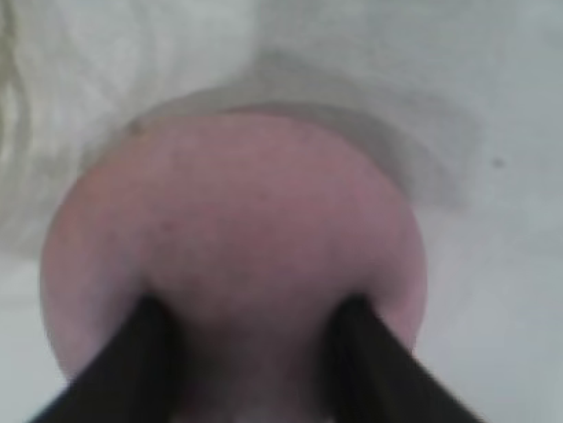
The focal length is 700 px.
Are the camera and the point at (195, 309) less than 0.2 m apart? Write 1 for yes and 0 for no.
1
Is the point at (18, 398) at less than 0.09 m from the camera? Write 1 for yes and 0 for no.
0
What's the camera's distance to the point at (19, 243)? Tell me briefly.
Maybe 0.143 m.
